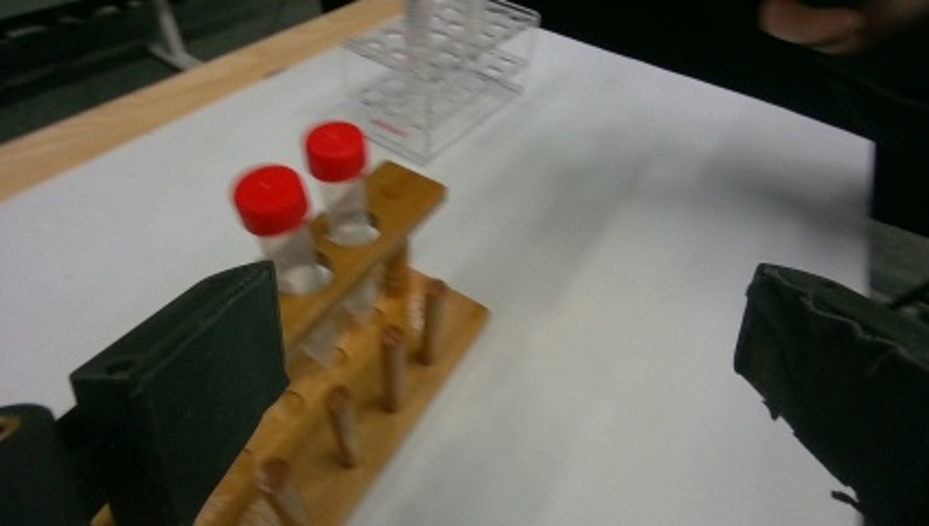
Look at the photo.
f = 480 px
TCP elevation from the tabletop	13.6 cm
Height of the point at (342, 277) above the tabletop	8.6 cm
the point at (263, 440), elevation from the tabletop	1.6 cm
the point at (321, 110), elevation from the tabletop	0.0 cm
